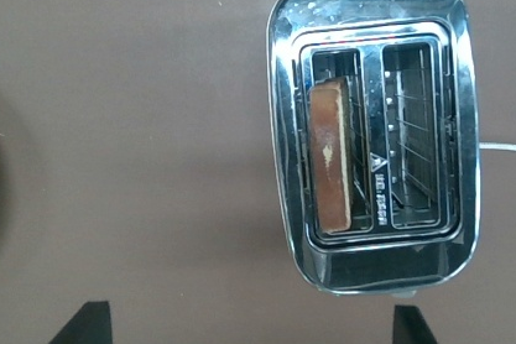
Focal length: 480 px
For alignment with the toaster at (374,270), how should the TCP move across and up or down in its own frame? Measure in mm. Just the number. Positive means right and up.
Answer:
+80, -66
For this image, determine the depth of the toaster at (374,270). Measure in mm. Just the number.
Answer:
376
